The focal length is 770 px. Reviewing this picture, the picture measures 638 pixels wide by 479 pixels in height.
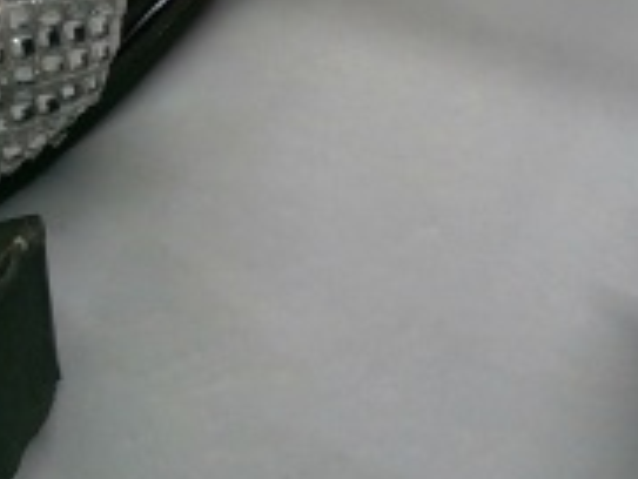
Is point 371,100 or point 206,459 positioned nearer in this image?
point 206,459

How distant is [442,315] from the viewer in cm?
10.9

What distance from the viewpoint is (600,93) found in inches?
5.02

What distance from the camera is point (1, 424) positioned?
2.95 inches

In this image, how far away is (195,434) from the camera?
0.329 feet

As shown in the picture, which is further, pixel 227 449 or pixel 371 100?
pixel 371 100

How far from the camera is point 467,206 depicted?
0.12 metres

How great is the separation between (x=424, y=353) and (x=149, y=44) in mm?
62

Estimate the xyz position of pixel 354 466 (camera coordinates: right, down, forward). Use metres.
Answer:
(0.004, 0.029, 0.099)

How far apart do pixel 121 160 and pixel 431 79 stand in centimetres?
5.2

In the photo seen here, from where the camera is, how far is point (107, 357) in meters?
0.10

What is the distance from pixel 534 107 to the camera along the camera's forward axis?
0.412 feet

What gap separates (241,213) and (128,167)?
1.9 cm

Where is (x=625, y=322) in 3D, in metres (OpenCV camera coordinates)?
(0.043, 0.012, 0.110)

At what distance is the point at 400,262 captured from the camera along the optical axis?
112 mm

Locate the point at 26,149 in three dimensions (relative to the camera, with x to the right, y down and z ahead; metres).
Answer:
(-0.038, -0.012, 0.098)

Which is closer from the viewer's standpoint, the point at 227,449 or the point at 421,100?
the point at 227,449

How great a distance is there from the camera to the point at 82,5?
8.7 centimetres

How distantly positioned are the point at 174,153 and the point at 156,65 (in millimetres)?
17

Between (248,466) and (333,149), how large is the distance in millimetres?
49

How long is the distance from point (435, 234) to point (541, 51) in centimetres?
4.1
